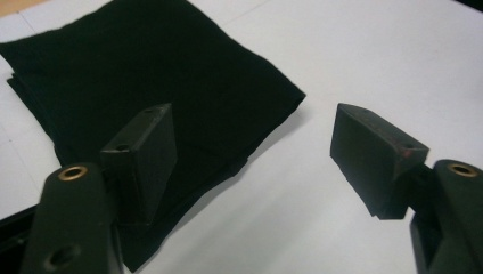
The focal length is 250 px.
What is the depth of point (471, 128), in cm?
21.0
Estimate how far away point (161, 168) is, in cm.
8.9
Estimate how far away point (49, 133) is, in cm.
18.4
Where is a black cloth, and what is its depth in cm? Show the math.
Position in the image: (142, 55)
Endpoints: (62, 163), (210, 20)
Size in pixels = sqrt((210 - 62)**2 + (163 - 20)**2) = 206 px
Actual size ~ 15.8 cm
Depth = focal length * actual size / size in pixels = 250 * 15.8 / 206 = 19.2 cm
